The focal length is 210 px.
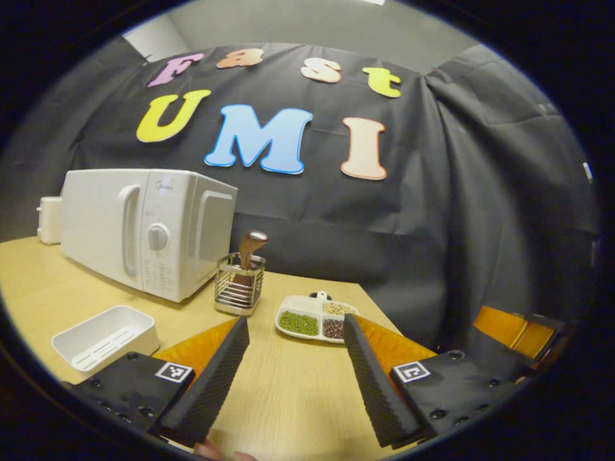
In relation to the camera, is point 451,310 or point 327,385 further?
point 451,310

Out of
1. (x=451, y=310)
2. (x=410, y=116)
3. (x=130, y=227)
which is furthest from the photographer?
(x=410, y=116)

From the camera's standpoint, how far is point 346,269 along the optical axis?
0.675m

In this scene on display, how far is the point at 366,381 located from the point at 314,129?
802 mm

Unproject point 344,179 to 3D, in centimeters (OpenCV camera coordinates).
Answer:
(13.0, -20.1, 68.8)

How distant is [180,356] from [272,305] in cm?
37.5

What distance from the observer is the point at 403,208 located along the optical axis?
68.8cm

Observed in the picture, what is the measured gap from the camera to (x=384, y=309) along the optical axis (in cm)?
64.4

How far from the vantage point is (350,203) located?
26.95 inches

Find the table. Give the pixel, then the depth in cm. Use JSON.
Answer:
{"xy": [293, 390], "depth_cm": 17.4}

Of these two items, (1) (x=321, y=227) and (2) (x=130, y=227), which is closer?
(2) (x=130, y=227)

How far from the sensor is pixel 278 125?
2.216ft

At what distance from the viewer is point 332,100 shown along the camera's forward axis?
699mm

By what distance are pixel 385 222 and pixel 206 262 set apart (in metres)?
0.578

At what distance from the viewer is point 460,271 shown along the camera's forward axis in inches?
21.86

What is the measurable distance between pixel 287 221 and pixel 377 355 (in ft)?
2.003

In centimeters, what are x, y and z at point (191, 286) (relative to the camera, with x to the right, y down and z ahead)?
(-23.0, 12.6, 34.7)

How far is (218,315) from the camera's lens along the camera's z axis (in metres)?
0.324
